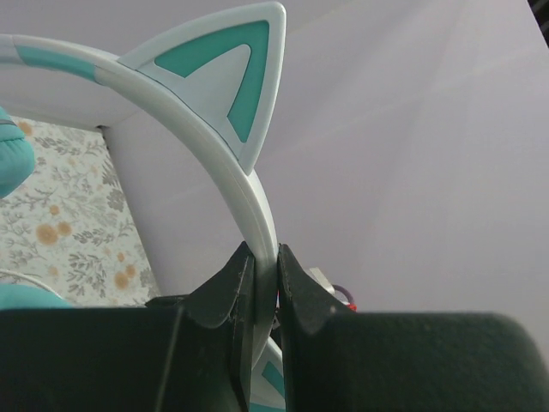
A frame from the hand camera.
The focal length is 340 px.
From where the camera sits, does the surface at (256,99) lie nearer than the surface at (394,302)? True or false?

true

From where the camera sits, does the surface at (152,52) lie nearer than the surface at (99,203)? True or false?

true

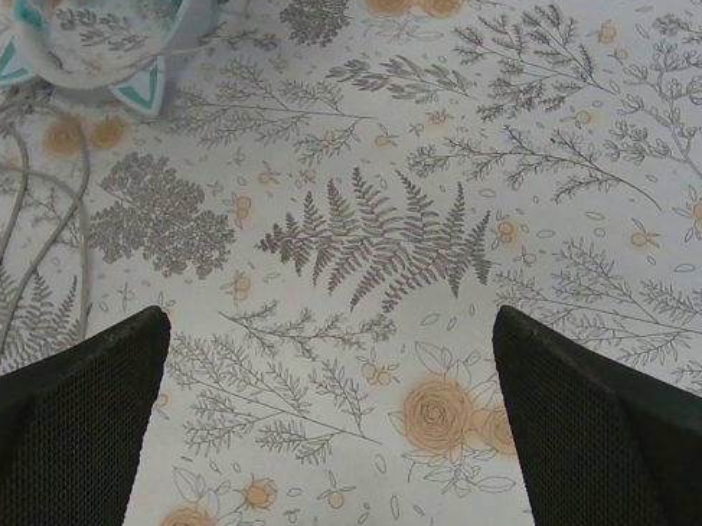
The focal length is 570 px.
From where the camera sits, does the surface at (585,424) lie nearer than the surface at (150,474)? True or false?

true

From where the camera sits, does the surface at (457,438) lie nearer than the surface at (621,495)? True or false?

false

